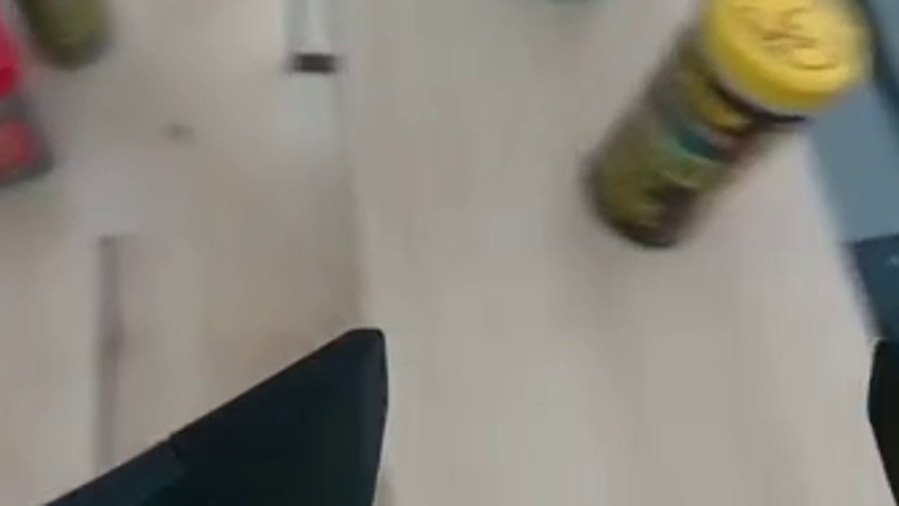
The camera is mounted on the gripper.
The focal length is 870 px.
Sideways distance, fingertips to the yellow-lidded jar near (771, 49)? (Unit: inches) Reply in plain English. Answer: From here, 1.9 inches to the right.
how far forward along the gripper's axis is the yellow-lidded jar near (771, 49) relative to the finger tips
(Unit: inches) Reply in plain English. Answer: 5.7 inches in the pointing direction.
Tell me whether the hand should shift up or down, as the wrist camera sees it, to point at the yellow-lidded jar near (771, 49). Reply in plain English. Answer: Go up to aim at the yellow-lidded jar near (771, 49).
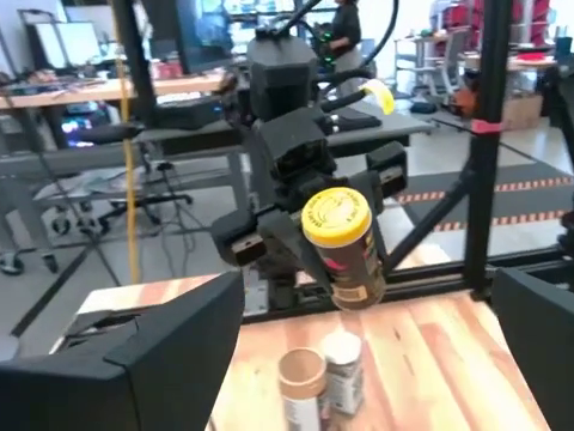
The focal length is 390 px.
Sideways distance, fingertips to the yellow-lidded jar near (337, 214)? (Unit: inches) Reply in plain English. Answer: From here, 0.5 inches to the left.
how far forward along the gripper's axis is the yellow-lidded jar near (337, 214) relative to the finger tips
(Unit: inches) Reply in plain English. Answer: 6.2 inches in the pointing direction.
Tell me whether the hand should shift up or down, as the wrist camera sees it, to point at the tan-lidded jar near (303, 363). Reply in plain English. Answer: Go down to aim at the tan-lidded jar near (303, 363).
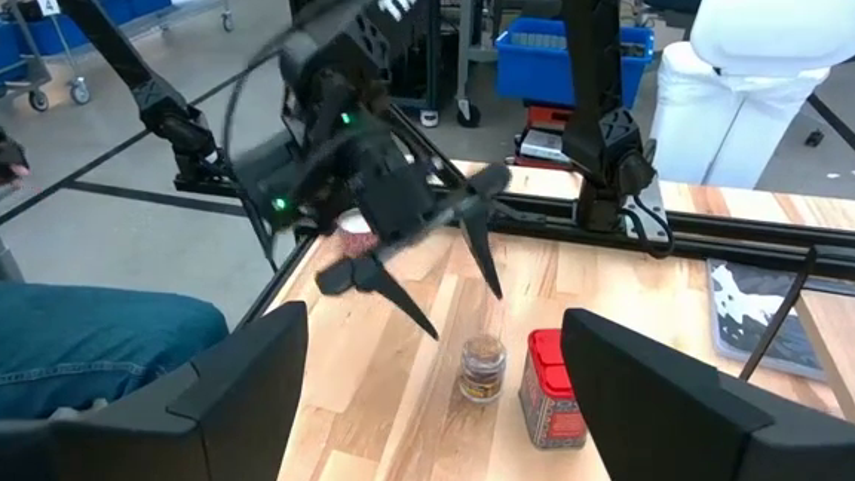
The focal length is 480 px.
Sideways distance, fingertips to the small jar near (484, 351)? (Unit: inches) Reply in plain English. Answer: From here, 2.7 inches to the right.
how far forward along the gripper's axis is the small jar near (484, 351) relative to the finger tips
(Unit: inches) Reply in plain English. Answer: 10.3 inches in the pointing direction.
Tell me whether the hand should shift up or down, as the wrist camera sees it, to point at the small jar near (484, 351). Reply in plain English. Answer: Go down to aim at the small jar near (484, 351).
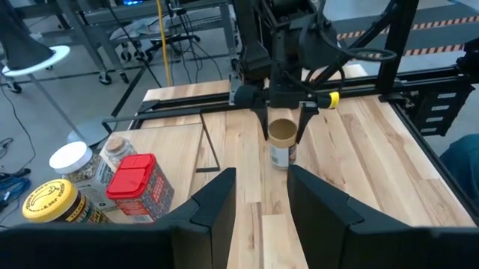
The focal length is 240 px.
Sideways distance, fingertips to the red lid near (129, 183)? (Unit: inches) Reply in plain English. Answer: From here, 5.7 inches to the left.
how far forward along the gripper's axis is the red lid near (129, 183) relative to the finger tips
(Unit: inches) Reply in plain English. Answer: 6.0 inches in the pointing direction.
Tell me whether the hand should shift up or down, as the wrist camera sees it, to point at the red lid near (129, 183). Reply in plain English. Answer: Go down to aim at the red lid near (129, 183).
